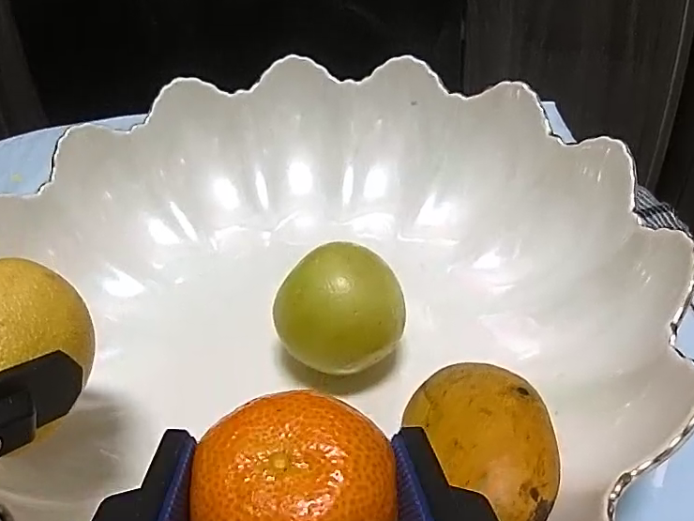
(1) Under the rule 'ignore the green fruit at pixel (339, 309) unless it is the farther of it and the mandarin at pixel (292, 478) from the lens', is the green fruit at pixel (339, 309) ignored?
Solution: no
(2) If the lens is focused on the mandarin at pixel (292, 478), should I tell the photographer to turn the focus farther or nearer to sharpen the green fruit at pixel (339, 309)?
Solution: farther
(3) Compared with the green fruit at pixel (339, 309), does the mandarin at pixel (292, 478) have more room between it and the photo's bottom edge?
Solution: no
